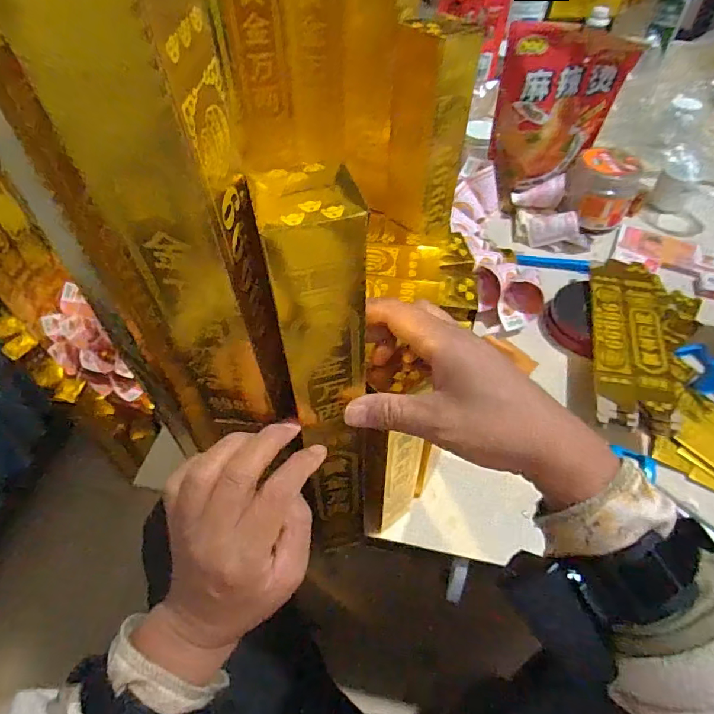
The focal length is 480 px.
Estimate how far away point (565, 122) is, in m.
0.730
